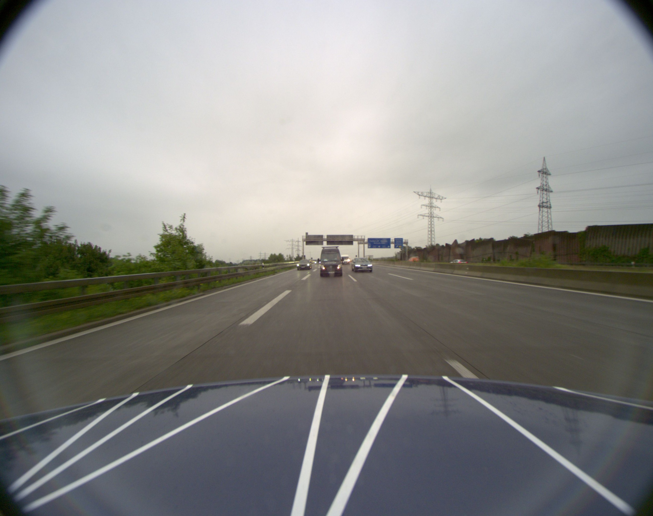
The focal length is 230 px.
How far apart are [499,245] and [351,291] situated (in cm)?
4442

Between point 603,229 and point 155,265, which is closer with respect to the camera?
point 155,265

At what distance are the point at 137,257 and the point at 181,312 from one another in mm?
13494

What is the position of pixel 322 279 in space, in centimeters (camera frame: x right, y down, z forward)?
(-40, 148, 1841)

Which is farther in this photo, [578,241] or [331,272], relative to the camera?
[578,241]

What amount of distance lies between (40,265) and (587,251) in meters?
47.2

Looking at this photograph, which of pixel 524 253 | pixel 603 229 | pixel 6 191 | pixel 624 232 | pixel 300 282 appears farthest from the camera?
pixel 524 253

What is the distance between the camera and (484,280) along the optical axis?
14.7m

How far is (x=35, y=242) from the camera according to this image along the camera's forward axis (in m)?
8.97

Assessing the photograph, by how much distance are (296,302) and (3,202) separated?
37.8 ft

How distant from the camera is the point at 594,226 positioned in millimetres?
27729

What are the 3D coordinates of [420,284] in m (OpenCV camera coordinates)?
(5.55, 1.41, 13.66)

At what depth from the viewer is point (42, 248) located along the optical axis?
9.06 metres

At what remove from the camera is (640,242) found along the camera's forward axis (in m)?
23.3

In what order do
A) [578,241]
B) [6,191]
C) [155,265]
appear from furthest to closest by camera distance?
[578,241], [155,265], [6,191]

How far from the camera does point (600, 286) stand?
8752 millimetres

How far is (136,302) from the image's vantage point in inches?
314

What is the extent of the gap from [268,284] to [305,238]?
206 ft

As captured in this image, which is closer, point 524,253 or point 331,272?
point 331,272

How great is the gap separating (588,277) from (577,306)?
3347mm

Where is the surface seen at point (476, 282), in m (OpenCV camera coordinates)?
(8.98, 1.33, 13.86)

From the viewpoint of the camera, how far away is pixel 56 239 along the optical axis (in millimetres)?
9354

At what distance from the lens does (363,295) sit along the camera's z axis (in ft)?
33.1
